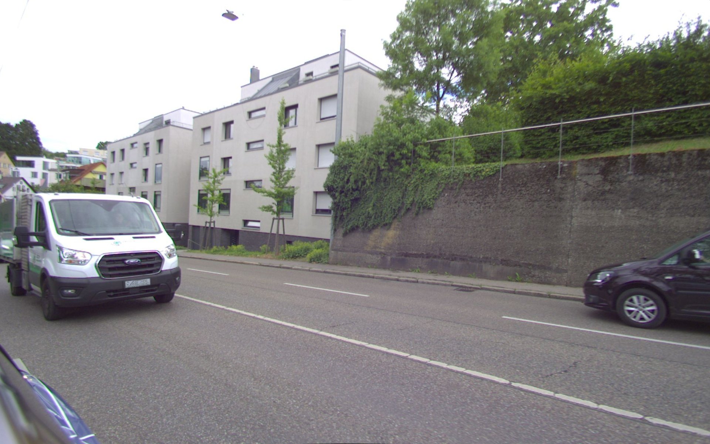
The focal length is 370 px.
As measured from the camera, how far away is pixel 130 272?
6965 millimetres

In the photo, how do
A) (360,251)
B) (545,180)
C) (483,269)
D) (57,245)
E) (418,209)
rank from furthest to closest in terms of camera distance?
(360,251) → (418,209) → (483,269) → (545,180) → (57,245)

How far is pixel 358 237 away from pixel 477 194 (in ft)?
16.3

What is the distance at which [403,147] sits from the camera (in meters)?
14.0

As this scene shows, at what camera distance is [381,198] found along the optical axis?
45.9 ft

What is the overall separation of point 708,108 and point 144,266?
15.0 m

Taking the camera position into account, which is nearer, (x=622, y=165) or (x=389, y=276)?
(x=622, y=165)

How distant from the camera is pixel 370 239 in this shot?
14.2 m

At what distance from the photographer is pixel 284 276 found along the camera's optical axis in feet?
41.0

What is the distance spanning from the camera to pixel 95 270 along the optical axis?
22.5 feet

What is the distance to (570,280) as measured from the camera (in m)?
9.64

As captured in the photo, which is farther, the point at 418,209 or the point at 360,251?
the point at 360,251

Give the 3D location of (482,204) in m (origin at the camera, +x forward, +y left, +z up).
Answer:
(11.52, -4.14, 0.48)

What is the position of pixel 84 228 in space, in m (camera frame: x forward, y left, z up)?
(7.41, 5.31, -0.15)

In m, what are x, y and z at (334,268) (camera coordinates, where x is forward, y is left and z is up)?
(14.24, 0.60, -1.79)

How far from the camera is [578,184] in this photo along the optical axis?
9.87 m

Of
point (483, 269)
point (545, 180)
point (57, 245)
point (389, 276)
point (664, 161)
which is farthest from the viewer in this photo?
point (389, 276)

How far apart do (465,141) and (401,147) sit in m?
2.34

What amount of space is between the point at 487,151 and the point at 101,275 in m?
14.4

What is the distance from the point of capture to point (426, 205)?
12712 millimetres

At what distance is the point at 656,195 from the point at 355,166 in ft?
31.4

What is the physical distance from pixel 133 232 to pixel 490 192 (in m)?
9.72

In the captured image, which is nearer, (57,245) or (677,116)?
(57,245)
